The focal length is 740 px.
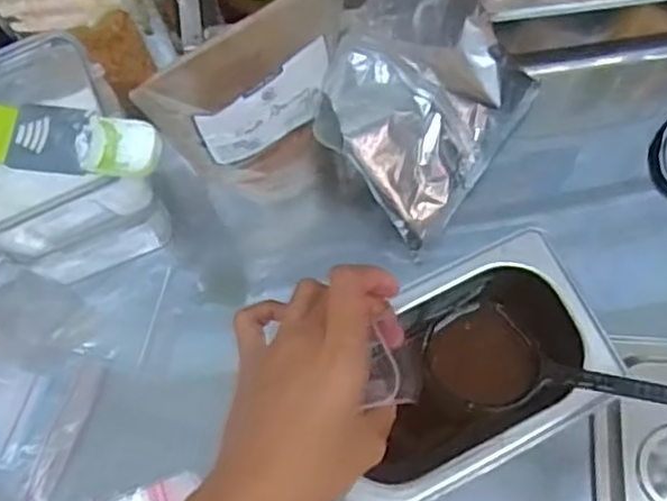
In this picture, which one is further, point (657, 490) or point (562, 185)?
point (562, 185)

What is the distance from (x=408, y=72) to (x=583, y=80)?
0.36 meters

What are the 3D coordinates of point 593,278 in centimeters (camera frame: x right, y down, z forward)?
(29.1, 3.1, 81.1)

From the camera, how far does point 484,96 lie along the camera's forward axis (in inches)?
20.12

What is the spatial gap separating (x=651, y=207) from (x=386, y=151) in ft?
1.36

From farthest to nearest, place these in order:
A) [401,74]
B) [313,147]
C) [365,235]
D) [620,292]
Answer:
1. [620,292]
2. [365,235]
3. [313,147]
4. [401,74]

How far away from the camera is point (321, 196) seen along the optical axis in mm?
600

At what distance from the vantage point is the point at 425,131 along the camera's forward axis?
0.49m

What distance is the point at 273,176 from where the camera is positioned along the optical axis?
1.884 feet

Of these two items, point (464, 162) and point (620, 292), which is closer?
point (464, 162)

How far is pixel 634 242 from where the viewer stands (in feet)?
2.56

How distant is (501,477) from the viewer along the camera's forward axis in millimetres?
647

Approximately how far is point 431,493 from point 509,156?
0.48 meters

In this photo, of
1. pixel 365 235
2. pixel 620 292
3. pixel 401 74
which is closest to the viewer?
pixel 401 74

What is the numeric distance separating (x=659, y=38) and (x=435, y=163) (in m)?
0.29

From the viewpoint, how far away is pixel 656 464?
0.48m

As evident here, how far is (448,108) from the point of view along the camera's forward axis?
49.2 cm

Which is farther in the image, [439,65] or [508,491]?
[508,491]

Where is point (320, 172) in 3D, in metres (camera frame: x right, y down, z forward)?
(-0.009, -0.061, 0.579)

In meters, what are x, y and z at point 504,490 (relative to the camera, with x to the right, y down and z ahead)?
(0.151, 0.211, 0.646)

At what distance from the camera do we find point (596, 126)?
783 mm

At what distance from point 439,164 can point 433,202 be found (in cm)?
2.9

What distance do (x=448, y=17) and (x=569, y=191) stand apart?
0.36 meters
